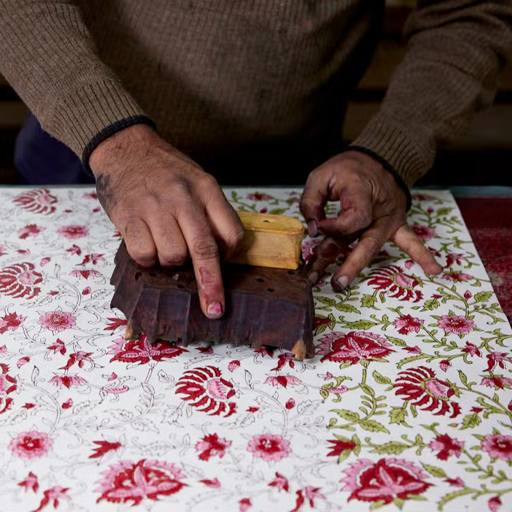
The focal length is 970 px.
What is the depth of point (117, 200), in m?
0.905
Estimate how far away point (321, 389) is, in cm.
84.7
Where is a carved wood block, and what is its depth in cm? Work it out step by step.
Pixel: (243, 315)
Edge pixels: (114, 294), (313, 316)
Size in the image = sqrt((313 - 114)^2 + (316 - 294)^2) = 200 px
Real size ≈ 18.0 cm
Depth = focal length * real size / size in the image = 970 * 18.0 / 200 = 87.3 cm
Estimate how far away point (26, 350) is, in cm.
87.2
